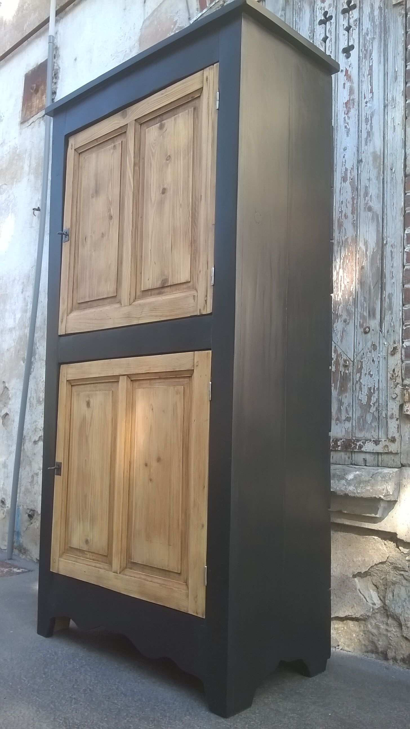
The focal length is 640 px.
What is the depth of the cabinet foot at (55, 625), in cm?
220.5
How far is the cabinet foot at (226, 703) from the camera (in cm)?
166.9
